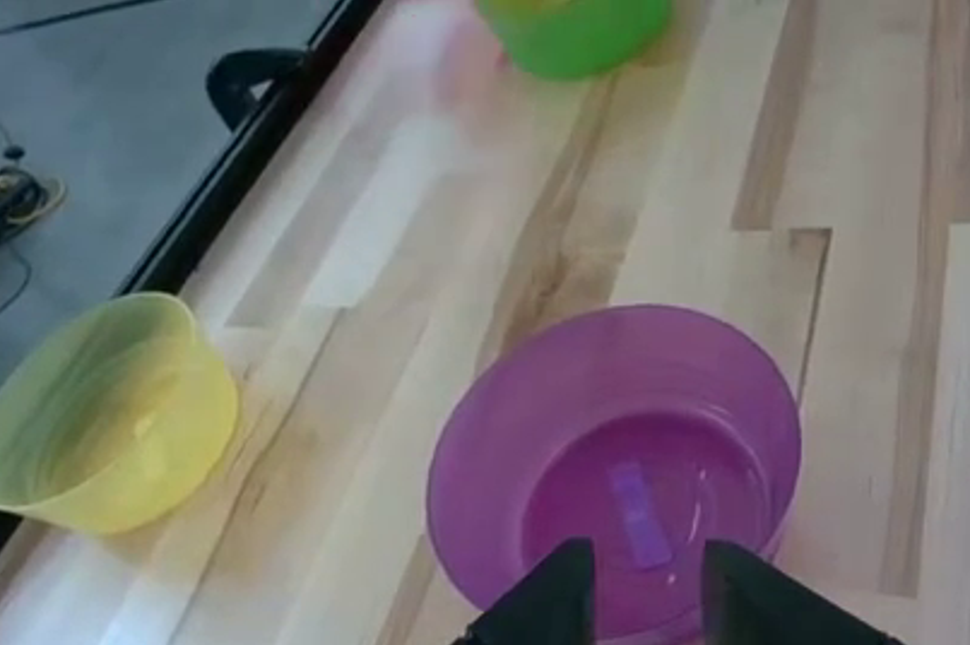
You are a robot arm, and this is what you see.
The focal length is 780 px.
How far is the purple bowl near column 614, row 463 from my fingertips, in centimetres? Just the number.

18.3

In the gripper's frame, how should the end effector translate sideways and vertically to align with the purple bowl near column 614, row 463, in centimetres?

right: 0.3, down: 5.4

